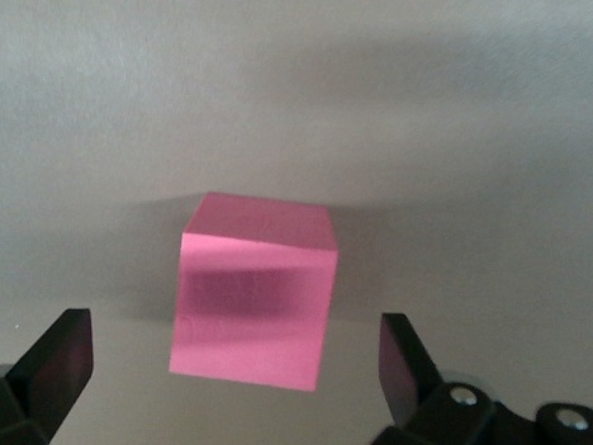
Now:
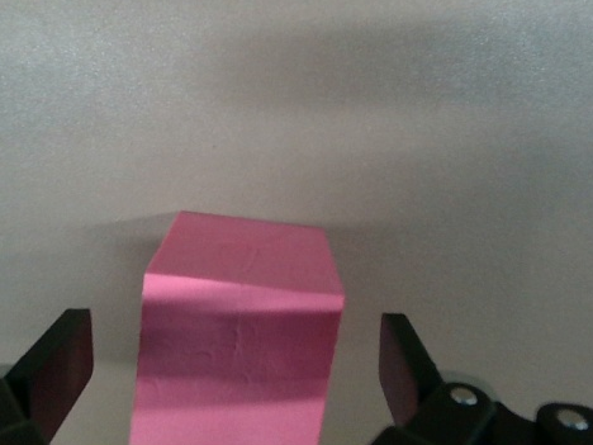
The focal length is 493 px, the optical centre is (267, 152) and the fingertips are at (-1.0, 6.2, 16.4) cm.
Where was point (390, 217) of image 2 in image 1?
[384, 197]
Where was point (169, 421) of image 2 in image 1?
[200, 352]
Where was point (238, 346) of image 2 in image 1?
[255, 292]
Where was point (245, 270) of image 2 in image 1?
[260, 233]
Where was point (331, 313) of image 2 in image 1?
[328, 267]
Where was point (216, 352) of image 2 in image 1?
[238, 296]
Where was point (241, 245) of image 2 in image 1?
[257, 217]
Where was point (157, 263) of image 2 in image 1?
[190, 227]
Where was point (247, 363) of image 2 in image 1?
[262, 305]
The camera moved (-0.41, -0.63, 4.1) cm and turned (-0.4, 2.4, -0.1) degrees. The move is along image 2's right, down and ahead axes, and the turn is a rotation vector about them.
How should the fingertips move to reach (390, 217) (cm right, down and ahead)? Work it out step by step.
Same point in image 1: (384, 197)
Lens distortion: small
Corrected for the turn = (384, 197) rotated by (0.4, -2.4, 0.1) degrees = (362, 193)
Shift in x = 362 - 390 = -28 px
Pixels from centre = 362 - 267 = 95 px
Depth = (focal length · move right - pixels from centre · move ahead) / shift = (493 · (-0.41) - 95 · 4.1) / (-28) = (-202.13 - 389.5) / (-28) = -591.63 / (-28) = 21.1 cm
Right of the camera = (x - centre x) · depth / focal length = (390 - 267) · 21.1 / 493 = 5.3 cm
Down from the camera = (y - centre y) · depth / focal length = (217 - 152) · 21.1 / 493 = 2.8 cm
From the fingertips = (right, down, depth) - fingertips = (5.3, 2.8, 21.1) - (-1.0, 6.2, 16.4) = (6.3, -3.4, 4.7) cm
Between the fingers? no
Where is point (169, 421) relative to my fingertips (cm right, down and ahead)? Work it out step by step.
Same point in image 1: (200, 352)
Lens distortion: small
Corrected for the turn = (200, 352) rotated by (0.4, -2.4, 0.1) degrees = (179, 349)
Shift in y = 349 - 421 = -72 px
Pixels from centre = 349 - 152 = 197 px
Depth = (focal length · move down - pixels from centre · move ahead) / shift = (493 · (-0.63) - 197 · 4.1) / (-72) = (-310.59 - 807.7) / (-72) = -1118.29 / (-72) = 15.5 cm
Right of the camera = (x - centre x) · depth / focal length = (169 - 267) · 15.5 / 493 = -3.1 cm
Down from the camera = (y - centre y) · depth / focal length = (421 - 152) · 15.5 / 493 = 8.5 cm
From the fingertips = (right, down, depth) - fingertips = (-3.1, 8.5, 15.5) - (-1.0, 6.2, 16.4) = (-2.1, 2.3, -0.9) cm
Between the fingers? no
